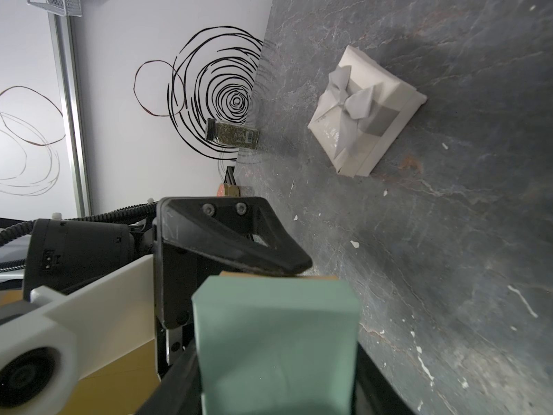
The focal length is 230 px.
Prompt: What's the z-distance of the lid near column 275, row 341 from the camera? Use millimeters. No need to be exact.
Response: about 68 millimeters

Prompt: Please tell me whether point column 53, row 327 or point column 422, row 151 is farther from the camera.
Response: point column 422, row 151

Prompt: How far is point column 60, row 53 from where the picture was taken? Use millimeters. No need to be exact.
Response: about 460 millimeters

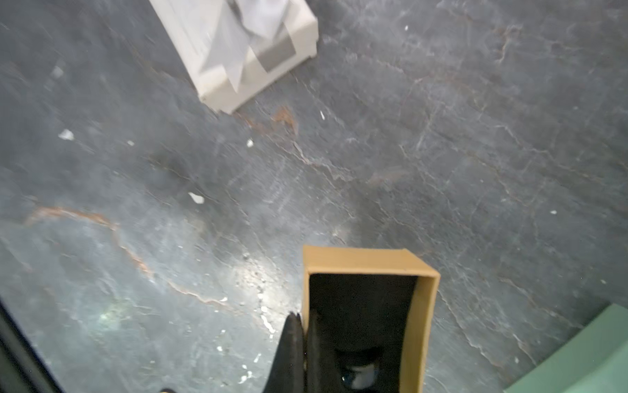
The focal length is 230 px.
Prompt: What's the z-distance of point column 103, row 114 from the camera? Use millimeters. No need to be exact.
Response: about 171 millimeters

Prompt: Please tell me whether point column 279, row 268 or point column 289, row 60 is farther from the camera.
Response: point column 279, row 268

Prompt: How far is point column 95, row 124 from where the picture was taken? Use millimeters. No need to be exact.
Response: about 172 millimeters

